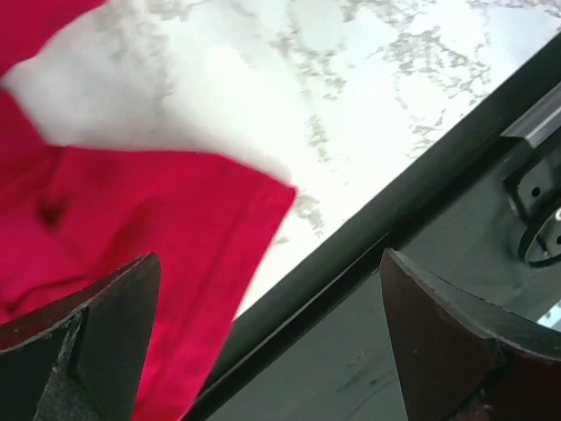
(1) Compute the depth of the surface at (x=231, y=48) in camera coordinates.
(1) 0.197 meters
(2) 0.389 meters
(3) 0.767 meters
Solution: 1
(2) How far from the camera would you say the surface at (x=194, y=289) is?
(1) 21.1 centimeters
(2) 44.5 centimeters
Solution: 1
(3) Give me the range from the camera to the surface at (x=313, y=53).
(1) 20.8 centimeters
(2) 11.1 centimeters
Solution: 1
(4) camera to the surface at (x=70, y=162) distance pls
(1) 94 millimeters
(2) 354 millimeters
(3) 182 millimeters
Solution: 3
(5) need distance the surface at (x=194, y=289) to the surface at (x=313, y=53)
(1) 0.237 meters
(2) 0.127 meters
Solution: 2
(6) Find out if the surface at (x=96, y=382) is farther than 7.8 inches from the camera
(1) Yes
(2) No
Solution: 2
